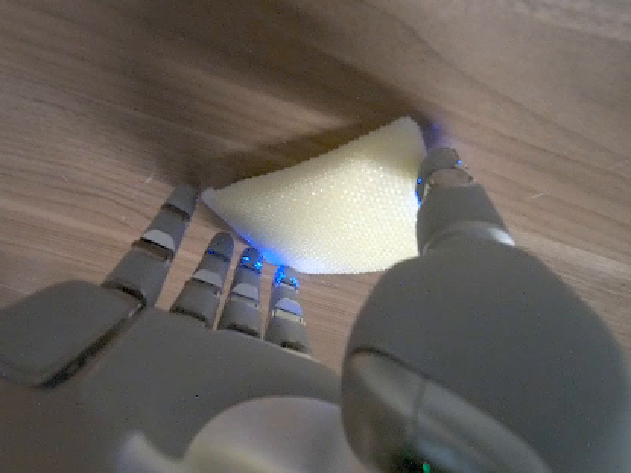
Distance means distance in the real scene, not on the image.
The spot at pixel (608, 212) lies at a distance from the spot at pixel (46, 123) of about 27.6 cm.
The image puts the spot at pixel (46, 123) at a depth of 15.8 cm.
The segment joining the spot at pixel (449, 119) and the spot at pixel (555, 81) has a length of 3.3 cm.
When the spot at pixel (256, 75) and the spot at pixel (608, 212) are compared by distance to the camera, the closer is the spot at pixel (256, 75).
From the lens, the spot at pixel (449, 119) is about 14.5 cm away.
